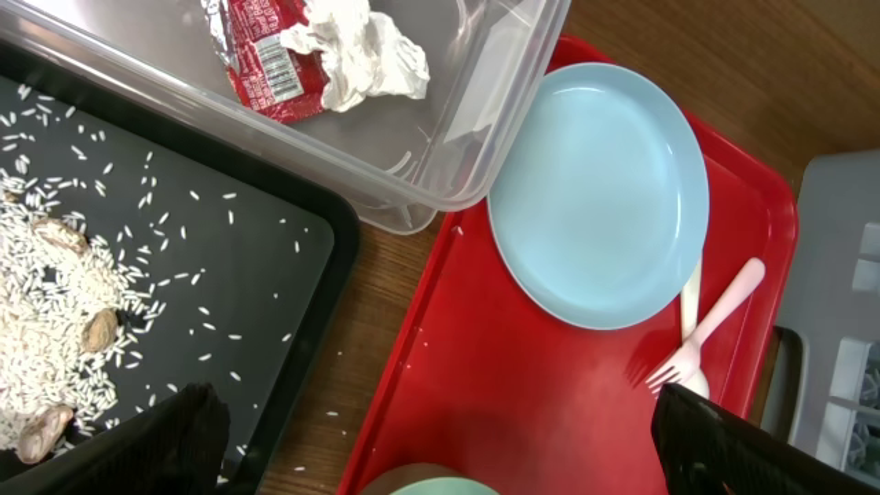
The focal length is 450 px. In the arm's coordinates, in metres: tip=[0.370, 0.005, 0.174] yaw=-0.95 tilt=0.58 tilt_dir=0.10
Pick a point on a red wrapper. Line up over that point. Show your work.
Red wrapper: at (279, 80)
Spot straight below the gripper: (343, 314)
Gap right in the image ≈ -0.040 m
Gap up in the image ≈ 0.130 m
Image right, in the arm's axes = (cos(yaw), sin(yaw)) = (cos(-0.95), sin(-0.95)) = (0.582, -0.813)
Image up, in the arm's axes = (-sin(yaw), cos(yaw)) = (0.813, 0.582)
Move = gap right × image right + gap up × image up = -0.040 × (0.582, -0.813) + 0.130 × (0.813, 0.582) = (0.082, 0.108) m
New position = tip + move = (0.370, 0.005) + (0.082, 0.108) = (0.452, 0.113) m
Length of the move = √(0.082² + 0.108²) = 0.136 m
Lined up before the move (within 0.02 m)? 0.136 ≥ 0.02, so no
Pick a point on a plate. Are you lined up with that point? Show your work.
Plate: at (600, 191)
Spot straight below the gripper: (343, 314)
Gap right in the image ≈ 0.183 m
Gap up in the image ≈ 0.086 m
Image right, in the arm's axes = (cos(yaw), sin(yaw)) = (cos(-0.95), sin(-0.95)) = (0.582, -0.813)
Image up, in the arm's axes = (-sin(yaw), cos(yaw)) = (0.813, 0.582)
Move = gap right × image right + gap up × image up = 0.183 × (0.582, -0.813) + 0.086 × (0.813, 0.582) = (0.176, -0.099) m
New position = tip + move = (0.370, 0.005) + (0.176, -0.099) = (0.546, -0.094) m
Length of the move = √(0.176² + (-0.099)²) = 0.202 m
Lined up (within 0.02 m)? 0.202 ≥ 0.02, so no
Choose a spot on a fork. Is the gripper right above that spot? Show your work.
Fork: at (677, 370)
Spot straight below the gripper: (343, 314)
Gap right in the image ≈ 0.242 m
Gap up in the image ≈ -0.045 m
Image right, in the arm's axes = (cos(yaw), sin(yaw)) = (cos(-0.95), sin(-0.95)) = (0.582, -0.813)
Image up, in the arm's axes = (-sin(yaw), cos(yaw)) = (0.813, 0.582)
Move = gap right × image right + gap up × image up = 0.242 × (0.582, -0.813) + (-0.045) × (0.813, 0.582) = (0.104, -0.223) m
New position = tip + move = (0.370, 0.005) + (0.104, -0.223) = (0.474, -0.218) m
Length of the move = √(0.104² + (-0.223)²) = 0.246 m
Lined up (within 0.02 m)? 0.246 ≥ 0.02, so no
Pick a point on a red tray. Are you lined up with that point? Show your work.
Red tray: at (514, 403)
Spot straight below the gripper: (343, 314)
Gap right in the image ≈ 0.118 m
Gap up in the image ≈ -0.064 m
Image right, in the arm's axes = (cos(yaw), sin(yaw)) = (cos(-0.95), sin(-0.95)) = (0.582, -0.813)
Image up, in the arm's axes = (-sin(yaw), cos(yaw)) = (0.813, 0.582)
Move = gap right × image right + gap up × image up = 0.118 × (0.582, -0.813) + (-0.064) × (0.813, 0.582) = (0.017, -0.133) m
New position = tip + move = (0.370, 0.005) + (0.017, -0.133) = (0.387, -0.128) m
Length of the move = √(0.017² + (-0.133)²) = 0.134 m
Lined up (within 0.02 m)? 0.134 ≥ 0.02, so no
